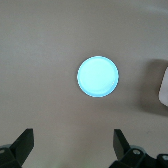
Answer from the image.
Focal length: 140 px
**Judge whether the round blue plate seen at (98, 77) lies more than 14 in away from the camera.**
Yes.

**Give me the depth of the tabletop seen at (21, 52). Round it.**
24 in.

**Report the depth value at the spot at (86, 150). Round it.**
27 in.

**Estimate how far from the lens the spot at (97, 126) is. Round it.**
26 in.

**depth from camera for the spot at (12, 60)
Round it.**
25 in.

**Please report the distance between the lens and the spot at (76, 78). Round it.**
25 in.

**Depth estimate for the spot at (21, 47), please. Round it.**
24 in.

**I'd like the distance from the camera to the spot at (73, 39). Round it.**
24 in.

